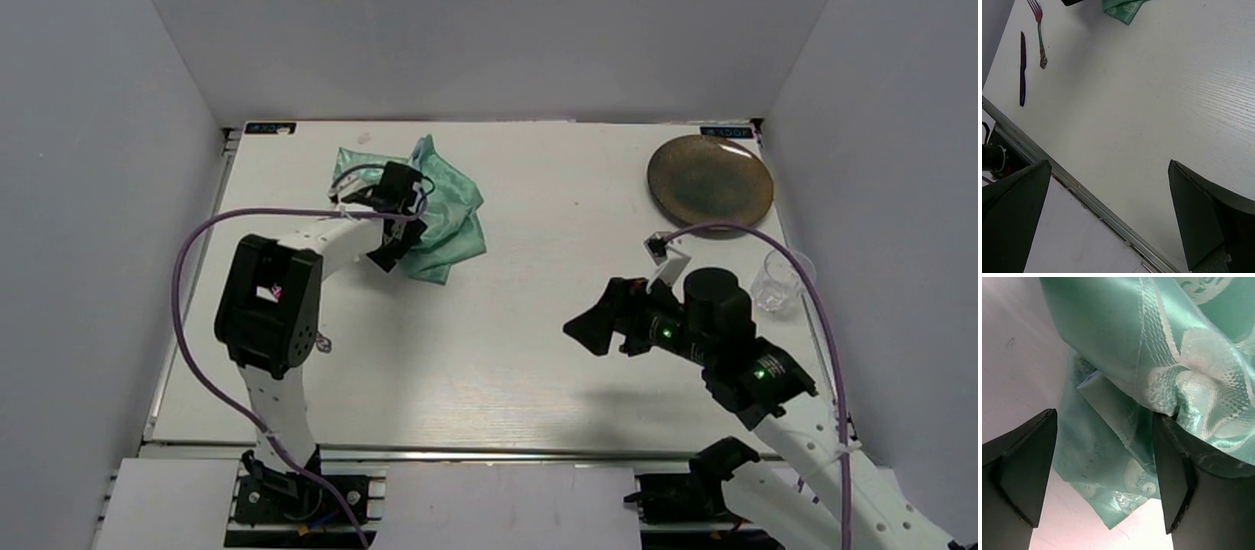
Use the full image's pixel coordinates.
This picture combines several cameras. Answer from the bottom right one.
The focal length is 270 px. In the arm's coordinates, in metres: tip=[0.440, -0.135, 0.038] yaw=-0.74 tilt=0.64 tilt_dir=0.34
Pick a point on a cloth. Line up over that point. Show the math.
Cloth: pixel (1174, 334)
Going straight down, the gripper lands at: (1103, 416)
Error right in the image ~ 0.014 m
Error up in the image ~ 0.049 m
Image right, in the arm's axes = (cos(yaw), sin(yaw)) = (cos(-0.74), sin(-0.74)) = (0.738, -0.674)
Image up, in the arm's axes = (-sin(yaw), cos(yaw)) = (0.674, 0.738)
Move = error right * image right + error up * image up = 0.014 * (0.738, -0.674) + 0.049 * (0.674, 0.738) = (0.043, 0.027) m
Goal = tip + move = (0.440, -0.135) + (0.043, 0.027) = (0.483, -0.108) m
Distance to move = sqrt(0.043**2 + 0.027**2) = 0.051 m
Lined up to begin with (within 0.02 m)? 0.051 >= 0.02, so no
